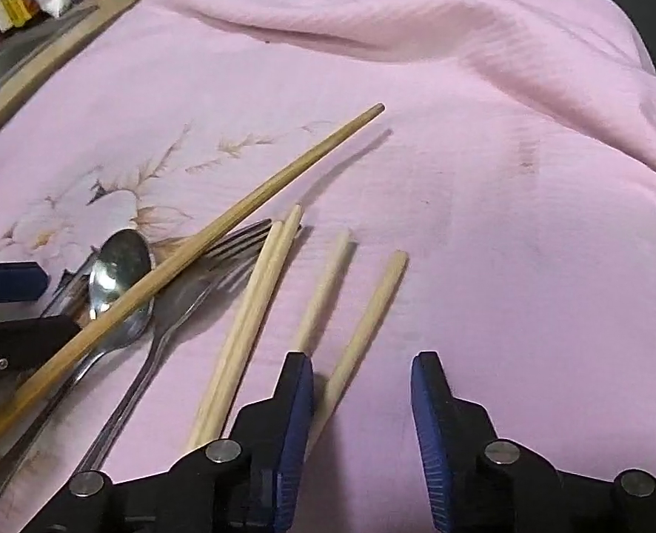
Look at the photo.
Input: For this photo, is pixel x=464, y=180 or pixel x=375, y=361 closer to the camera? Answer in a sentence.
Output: Comparing pixel x=464, y=180 with pixel x=375, y=361, the nearer to the camera is pixel x=375, y=361.
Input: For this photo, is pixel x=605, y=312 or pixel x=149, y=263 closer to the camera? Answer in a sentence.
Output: Comparing pixel x=605, y=312 with pixel x=149, y=263, the nearer to the camera is pixel x=605, y=312.
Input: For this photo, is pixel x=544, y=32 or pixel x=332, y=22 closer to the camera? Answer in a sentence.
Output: Comparing pixel x=544, y=32 with pixel x=332, y=22, the nearer to the camera is pixel x=544, y=32.
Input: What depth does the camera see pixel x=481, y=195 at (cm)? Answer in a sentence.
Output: Pixel x=481, y=195 lies at roughly 16.1 cm from the camera.
